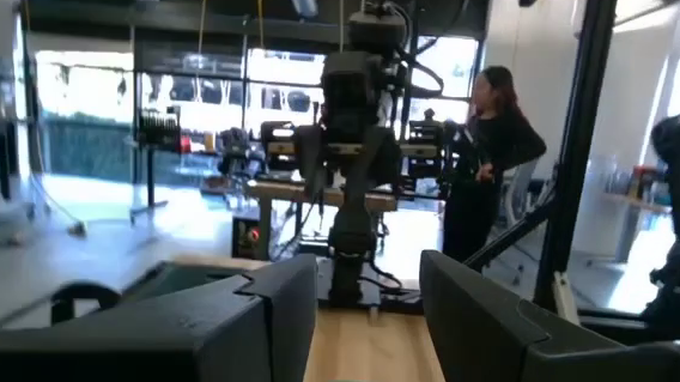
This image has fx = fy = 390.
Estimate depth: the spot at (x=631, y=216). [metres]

Approximately 3.60 meters

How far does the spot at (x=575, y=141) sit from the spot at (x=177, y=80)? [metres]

Approximately 4.08 meters

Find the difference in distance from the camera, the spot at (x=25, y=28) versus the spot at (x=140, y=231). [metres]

Approximately 0.51 meters

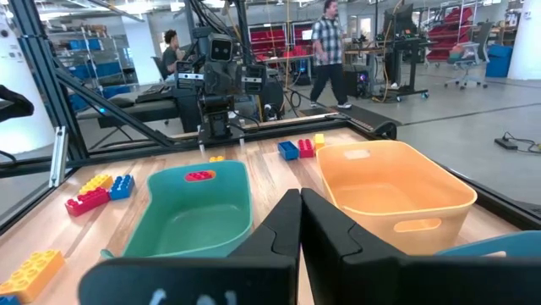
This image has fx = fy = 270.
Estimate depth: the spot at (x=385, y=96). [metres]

Approximately 4.54 meters

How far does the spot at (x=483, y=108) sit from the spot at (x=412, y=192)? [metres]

Approximately 4.22 meters

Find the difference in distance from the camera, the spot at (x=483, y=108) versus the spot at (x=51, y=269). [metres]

Approximately 3.31 meters

